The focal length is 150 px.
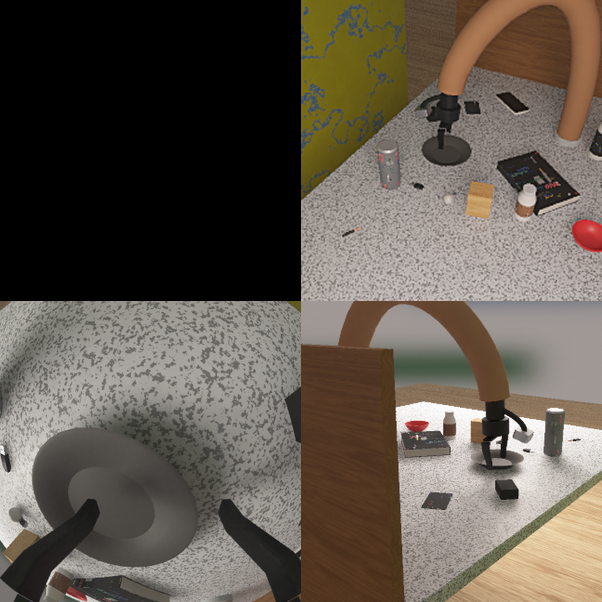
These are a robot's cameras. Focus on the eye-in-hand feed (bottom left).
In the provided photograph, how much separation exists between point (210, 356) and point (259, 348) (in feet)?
0.144

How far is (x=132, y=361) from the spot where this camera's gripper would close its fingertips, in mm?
100

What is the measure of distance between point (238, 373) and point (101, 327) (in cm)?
10.3

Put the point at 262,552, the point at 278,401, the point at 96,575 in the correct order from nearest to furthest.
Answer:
the point at 262,552
the point at 278,401
the point at 96,575

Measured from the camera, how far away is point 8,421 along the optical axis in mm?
107

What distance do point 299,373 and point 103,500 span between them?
206mm

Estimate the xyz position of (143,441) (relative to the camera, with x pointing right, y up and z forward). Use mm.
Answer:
(-5, 7, 98)

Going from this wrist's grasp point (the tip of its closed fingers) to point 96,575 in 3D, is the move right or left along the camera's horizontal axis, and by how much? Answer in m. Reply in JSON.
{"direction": "left", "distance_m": 0.107}

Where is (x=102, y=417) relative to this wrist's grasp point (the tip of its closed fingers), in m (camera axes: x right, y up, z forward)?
(-0.039, 0.063, 0.005)

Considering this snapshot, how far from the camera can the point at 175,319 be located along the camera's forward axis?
6.9 cm

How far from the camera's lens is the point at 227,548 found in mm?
128

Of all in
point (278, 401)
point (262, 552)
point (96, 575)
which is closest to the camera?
point (262, 552)

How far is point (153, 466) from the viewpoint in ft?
0.275

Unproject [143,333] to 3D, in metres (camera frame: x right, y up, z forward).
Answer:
(-0.006, 0.079, 0.075)

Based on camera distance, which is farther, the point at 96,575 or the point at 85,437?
the point at 96,575

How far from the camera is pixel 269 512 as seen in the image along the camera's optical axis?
10.7 cm

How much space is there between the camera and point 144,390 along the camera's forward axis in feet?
0.287

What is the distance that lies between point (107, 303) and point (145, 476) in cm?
13.8

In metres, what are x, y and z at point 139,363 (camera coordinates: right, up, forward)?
(-0.007, 0.057, 0.082)

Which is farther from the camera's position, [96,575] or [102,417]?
[96,575]

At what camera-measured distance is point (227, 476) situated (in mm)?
100

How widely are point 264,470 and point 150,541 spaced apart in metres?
0.119

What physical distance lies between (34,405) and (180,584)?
12.28 inches

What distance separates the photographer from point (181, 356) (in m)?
0.078

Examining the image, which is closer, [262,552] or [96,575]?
[262,552]

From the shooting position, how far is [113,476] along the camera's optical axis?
105 millimetres
